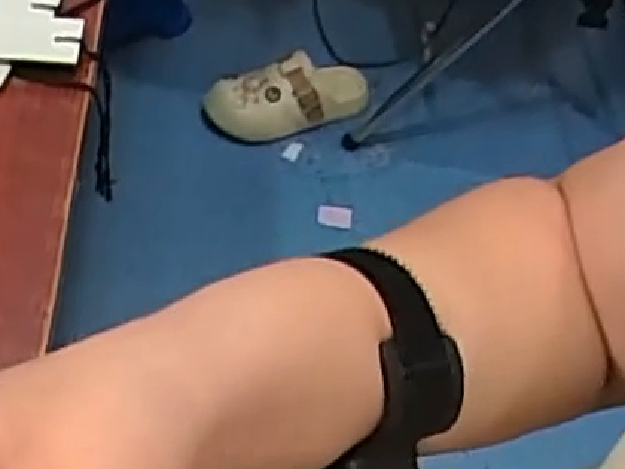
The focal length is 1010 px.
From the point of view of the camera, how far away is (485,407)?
364 mm

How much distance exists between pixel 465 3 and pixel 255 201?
0.404 metres

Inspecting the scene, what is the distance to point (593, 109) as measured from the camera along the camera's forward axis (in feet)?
5.523

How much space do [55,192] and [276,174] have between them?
39.61 inches

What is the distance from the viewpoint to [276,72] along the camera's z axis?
143.8 centimetres

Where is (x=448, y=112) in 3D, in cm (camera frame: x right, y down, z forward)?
(20.4, -18.5, 153.3)

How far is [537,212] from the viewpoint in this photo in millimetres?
392

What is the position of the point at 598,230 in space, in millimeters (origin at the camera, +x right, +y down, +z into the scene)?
(106, -2, 382)

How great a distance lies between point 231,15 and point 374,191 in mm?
420

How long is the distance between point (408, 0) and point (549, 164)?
35.9 centimetres

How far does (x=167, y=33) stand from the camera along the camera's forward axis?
1562 millimetres

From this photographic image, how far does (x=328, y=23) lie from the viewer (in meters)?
1.650

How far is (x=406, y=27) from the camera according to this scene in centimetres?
169.9

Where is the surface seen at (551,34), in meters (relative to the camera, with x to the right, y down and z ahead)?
(0.374, -0.314, 1.603)

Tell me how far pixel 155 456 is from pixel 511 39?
1413 mm

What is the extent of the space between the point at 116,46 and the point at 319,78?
321 millimetres

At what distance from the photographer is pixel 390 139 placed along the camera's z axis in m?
1.483

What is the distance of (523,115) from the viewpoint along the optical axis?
161.2 centimetres
